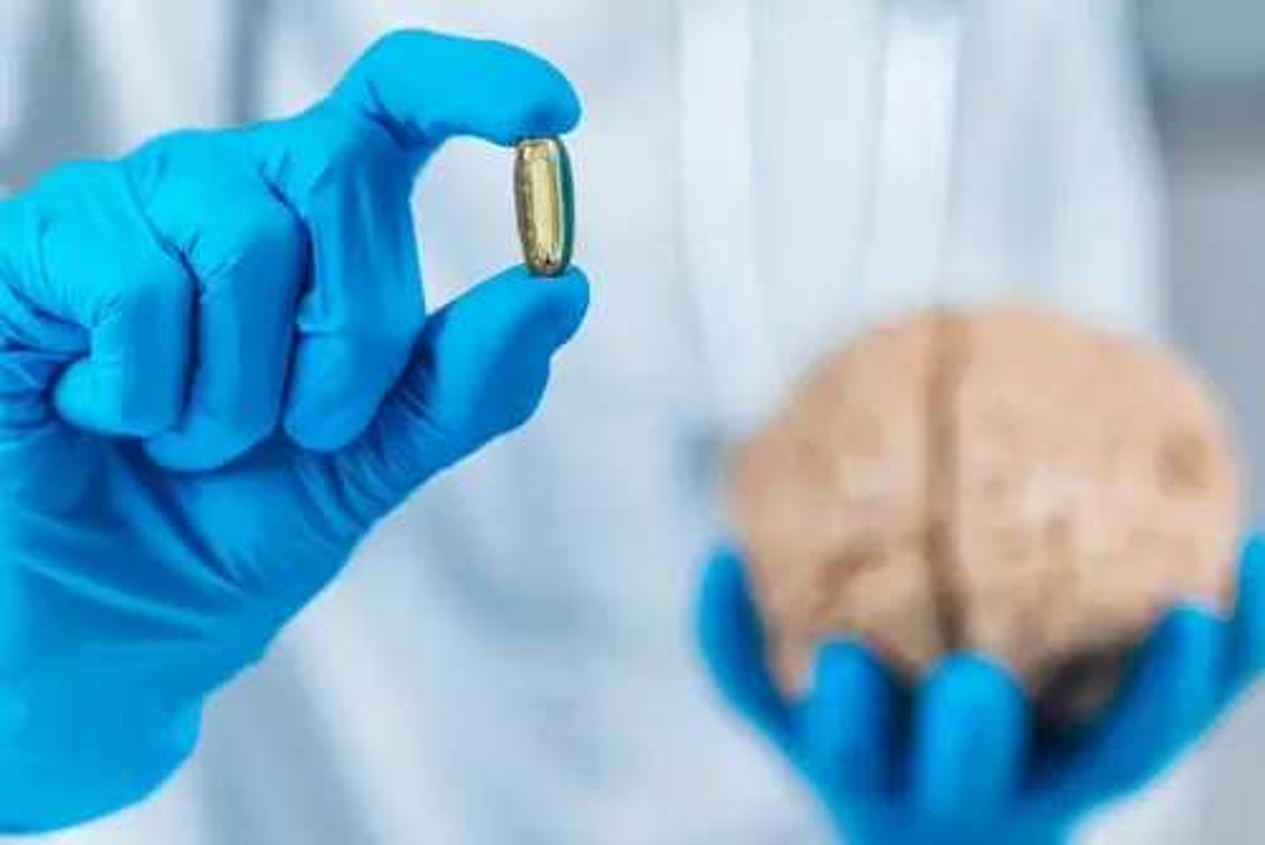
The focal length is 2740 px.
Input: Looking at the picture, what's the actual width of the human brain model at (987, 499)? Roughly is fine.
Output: 0.14 m
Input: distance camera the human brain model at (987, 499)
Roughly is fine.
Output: 0.74 m
